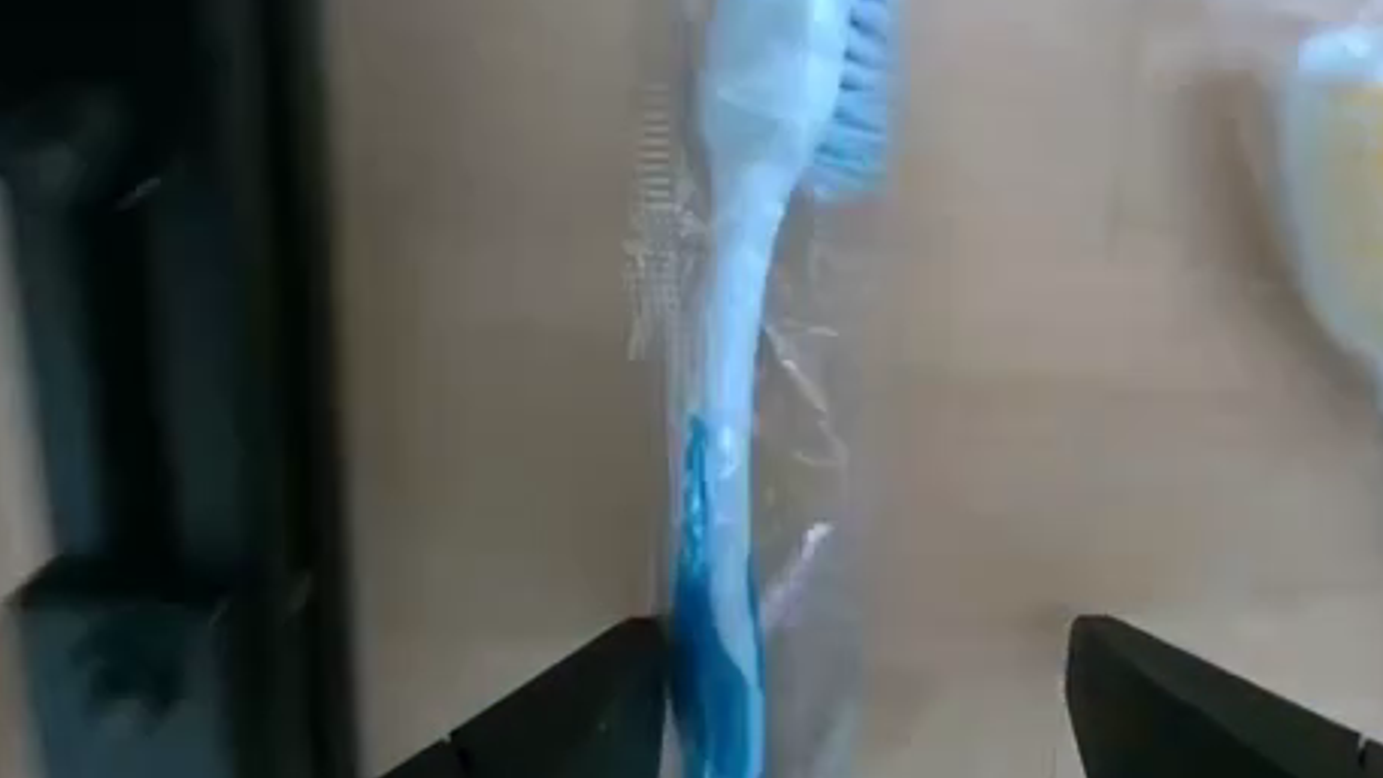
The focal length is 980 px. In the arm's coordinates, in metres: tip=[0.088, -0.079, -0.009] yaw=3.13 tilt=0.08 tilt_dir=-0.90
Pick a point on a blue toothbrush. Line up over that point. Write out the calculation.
Blue toothbrush: at (803, 31)
Where the gripper would land: (861, 617)
Offset right in the picture ≈ -0.007 m
Offset up in the picture ≈ 0.065 m
Picture right, in the arm's axes = (cos(yaw), sin(yaw)) = (cos(3.13), sin(3.13)) = (-1.000, 0.012)
Picture up, in the arm's axes = (-sin(yaw), cos(yaw)) = (-0.012, -1.000)
Move = offset right · picture right + offset up · picture up = -0.007 · (-1.000, 0.012) + 0.065 · (-0.012, -1.000) = (0.006, -0.065) m
New position = tip + move = (0.088, -0.079) + (0.006, -0.065) = (0.094, -0.144) m
Distance to move = √(0.006² + (-0.065)²) = 0.065 m
Lined up before moving (within 0.02 m)? 0.065 ≥ 0.02, so no
